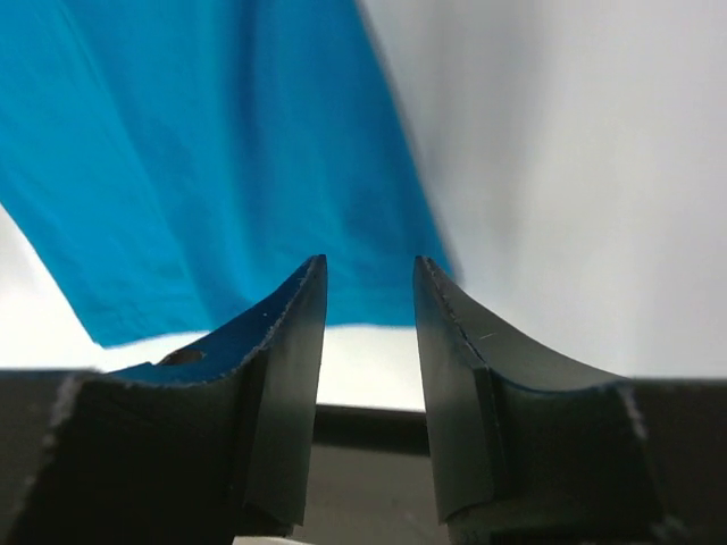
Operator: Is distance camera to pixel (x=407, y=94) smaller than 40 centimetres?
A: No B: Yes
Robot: B
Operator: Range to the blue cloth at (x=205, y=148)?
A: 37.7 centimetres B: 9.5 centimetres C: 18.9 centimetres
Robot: C
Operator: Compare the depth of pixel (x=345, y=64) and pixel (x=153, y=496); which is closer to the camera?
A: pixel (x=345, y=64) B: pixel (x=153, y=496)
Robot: B
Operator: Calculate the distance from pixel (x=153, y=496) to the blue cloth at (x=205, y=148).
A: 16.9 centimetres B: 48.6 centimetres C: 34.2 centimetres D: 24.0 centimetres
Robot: A
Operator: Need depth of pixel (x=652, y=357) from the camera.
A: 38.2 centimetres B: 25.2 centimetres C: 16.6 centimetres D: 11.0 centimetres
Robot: C
